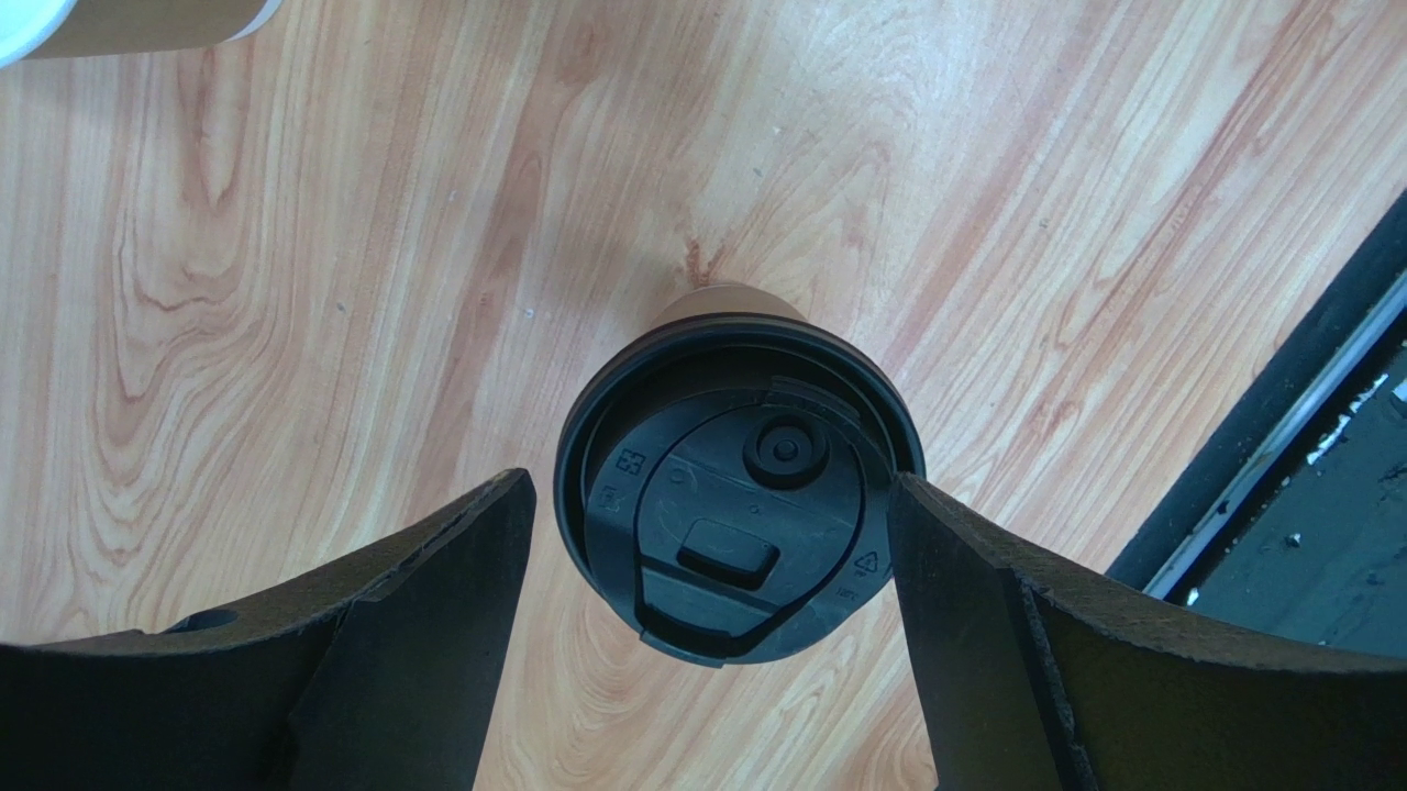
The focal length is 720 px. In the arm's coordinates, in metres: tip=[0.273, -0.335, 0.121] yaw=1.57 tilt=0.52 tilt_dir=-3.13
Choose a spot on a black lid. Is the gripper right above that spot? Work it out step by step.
Black lid: at (740, 437)
Spot straight below the gripper: (710, 487)
Error right in the image ~ 0.006 m
Error up in the image ~ 0.012 m
Image right, in the arm's axes = (cos(yaw), sin(yaw)) = (cos(1.57), sin(1.57)) = (0.001, 1.000)
Image up, in the arm's axes = (-sin(yaw), cos(yaw)) = (-1.000, 0.001)
Move = error right * image right + error up * image up = 0.006 * (0.001, 1.000) + 0.012 * (-1.000, 0.001) = (-0.012, 0.006) m
Target = tip + move = (0.273, -0.335) + (-0.012, 0.006) = (0.261, -0.329) m
Distance to move = sqrt((-0.012)**2 + 0.006**2) = 0.013 m
Lined up (within 0.02 m)? 0.013 < 0.02, so yes
